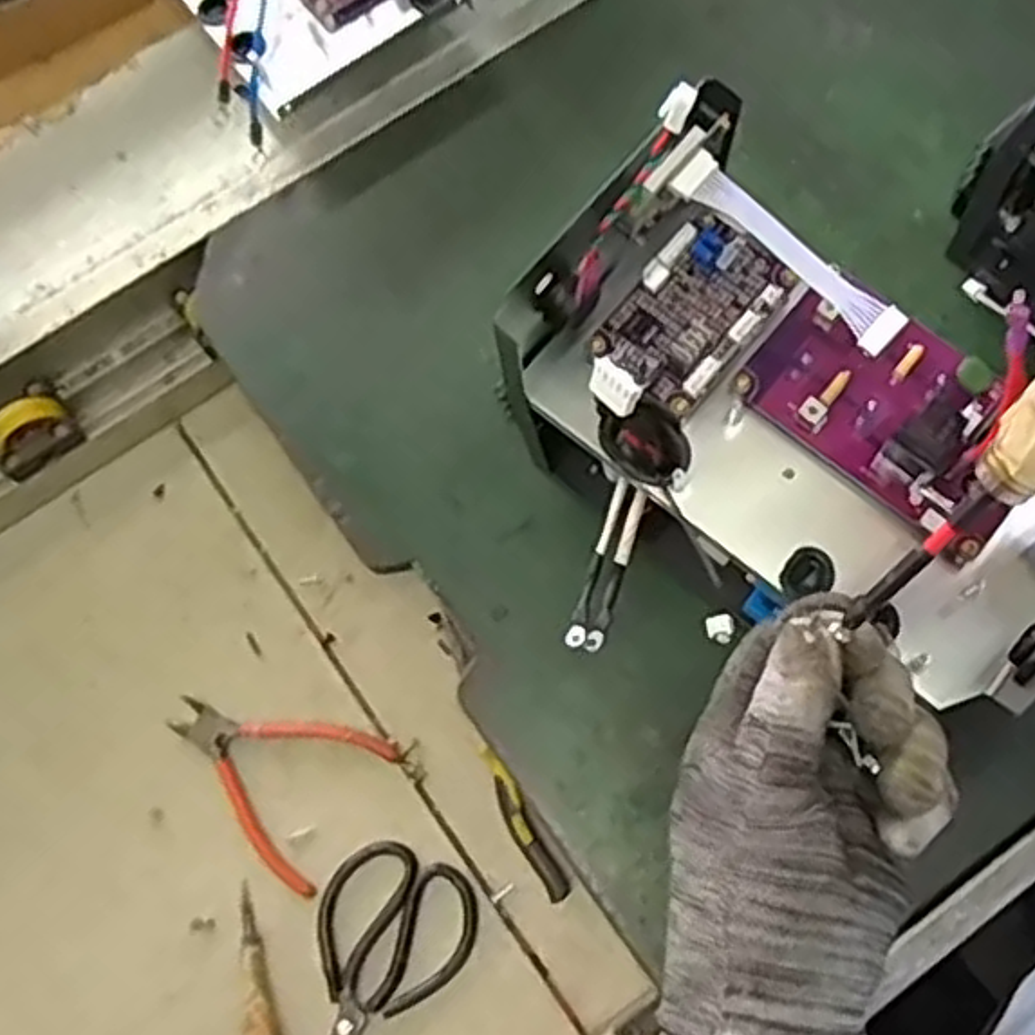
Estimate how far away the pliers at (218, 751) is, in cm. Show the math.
Edges: (184, 697), (310, 900)
True span across the line of sight ≈ 15.3 cm
Span in pixels = √((310 − 184)² + (900 − 697)²) = 239 px
Focal length ≈ 1060 px
Distance = focal length × true span ÷ span in pixels = 1060 × 15.3 ÷ 239 = 67.9 cm
